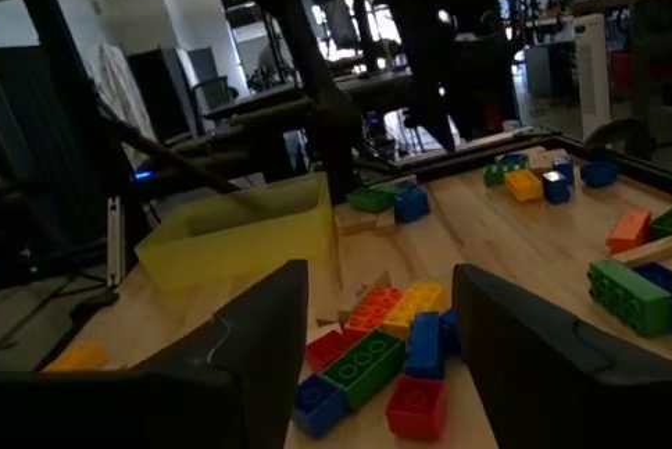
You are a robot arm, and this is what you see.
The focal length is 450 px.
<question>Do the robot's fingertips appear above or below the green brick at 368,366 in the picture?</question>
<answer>above</answer>
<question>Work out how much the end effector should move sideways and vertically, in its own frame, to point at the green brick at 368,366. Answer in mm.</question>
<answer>right 7mm, down 174mm</answer>
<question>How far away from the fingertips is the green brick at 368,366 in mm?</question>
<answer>about 245mm</answer>
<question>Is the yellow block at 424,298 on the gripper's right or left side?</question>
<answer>right</answer>
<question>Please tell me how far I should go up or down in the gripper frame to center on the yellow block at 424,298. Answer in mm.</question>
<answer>down 166mm</answer>
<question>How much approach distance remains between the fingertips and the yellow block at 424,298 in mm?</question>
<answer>about 252mm</answer>
